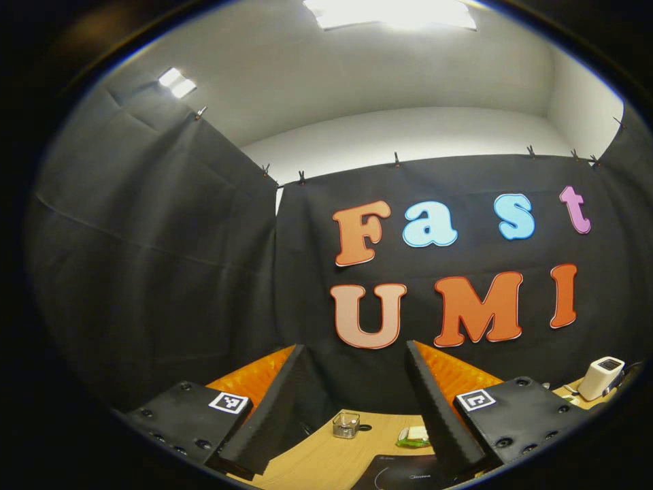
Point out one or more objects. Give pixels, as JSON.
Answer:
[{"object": "cooktop", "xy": [397, 473]}]

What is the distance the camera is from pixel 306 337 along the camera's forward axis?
0.893 meters

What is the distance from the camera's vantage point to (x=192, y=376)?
0.528m

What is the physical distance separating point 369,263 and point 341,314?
271 mm

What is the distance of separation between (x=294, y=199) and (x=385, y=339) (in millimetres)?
931

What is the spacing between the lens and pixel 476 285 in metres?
0.595

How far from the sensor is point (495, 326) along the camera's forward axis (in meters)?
0.517

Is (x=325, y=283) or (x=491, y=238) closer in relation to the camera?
(x=491, y=238)

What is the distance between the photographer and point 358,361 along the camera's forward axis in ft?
2.471

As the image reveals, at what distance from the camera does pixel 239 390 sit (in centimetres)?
8.2

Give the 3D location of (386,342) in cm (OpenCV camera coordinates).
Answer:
(21.8, 42.5, 72.1)

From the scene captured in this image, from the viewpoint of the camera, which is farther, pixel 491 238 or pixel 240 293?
pixel 240 293

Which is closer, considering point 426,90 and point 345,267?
point 345,267

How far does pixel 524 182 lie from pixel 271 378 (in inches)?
41.67

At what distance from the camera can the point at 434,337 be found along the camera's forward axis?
63.0 centimetres

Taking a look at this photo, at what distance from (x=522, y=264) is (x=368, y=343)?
67.6cm

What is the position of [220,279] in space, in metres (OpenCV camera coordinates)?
(-0.436, 0.156, 0.798)

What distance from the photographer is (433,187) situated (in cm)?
79.6
